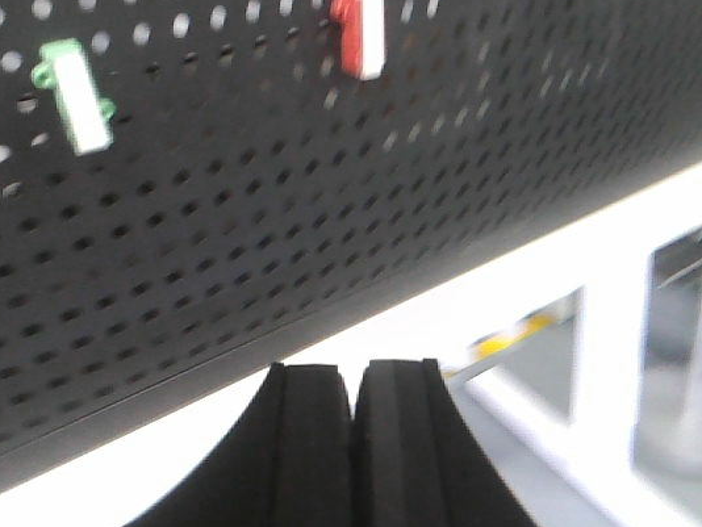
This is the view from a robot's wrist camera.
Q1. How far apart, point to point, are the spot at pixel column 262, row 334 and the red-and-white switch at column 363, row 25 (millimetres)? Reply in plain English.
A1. The spot at pixel column 262, row 334 and the red-and-white switch at column 363, row 25 sit about 168 millimetres from each other.

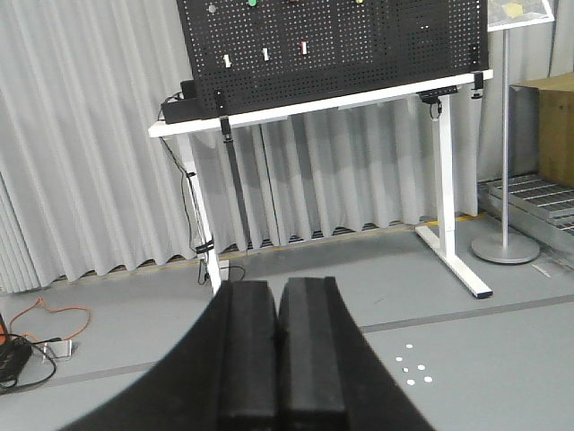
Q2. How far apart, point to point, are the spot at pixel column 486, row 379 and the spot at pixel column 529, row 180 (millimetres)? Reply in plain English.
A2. The spot at pixel column 486, row 379 and the spot at pixel column 529, row 180 sit about 1282 millimetres from each other.

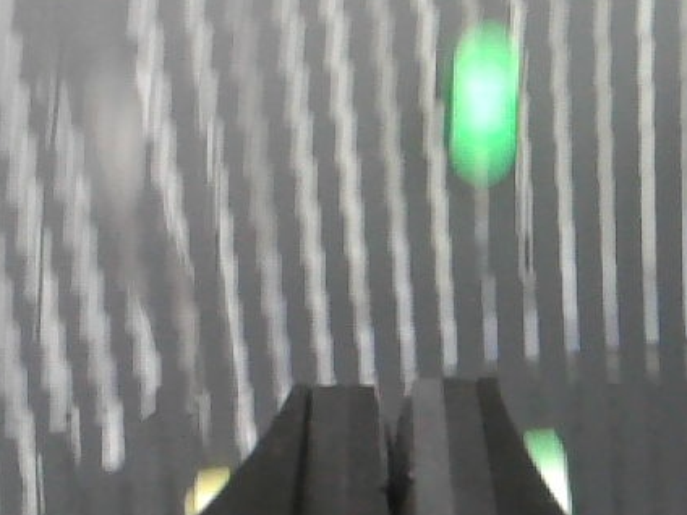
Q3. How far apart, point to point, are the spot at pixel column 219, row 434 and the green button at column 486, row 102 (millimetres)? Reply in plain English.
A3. The spot at pixel column 219, row 434 and the green button at column 486, row 102 sit about 158 millimetres from each other.

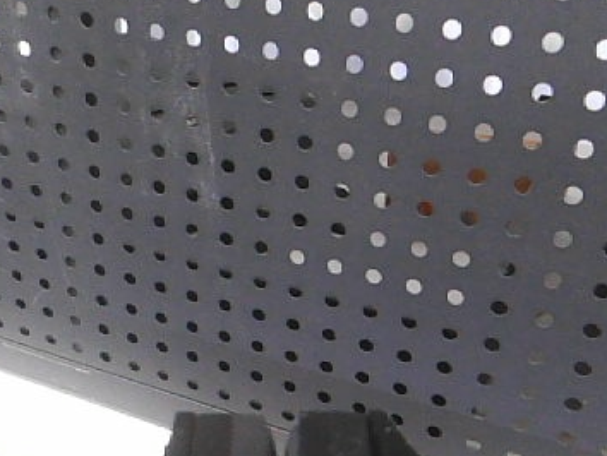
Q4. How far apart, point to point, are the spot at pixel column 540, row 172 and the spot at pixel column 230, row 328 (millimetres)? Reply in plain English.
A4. The spot at pixel column 540, row 172 and the spot at pixel column 230, row 328 sit about 147 millimetres from each other.

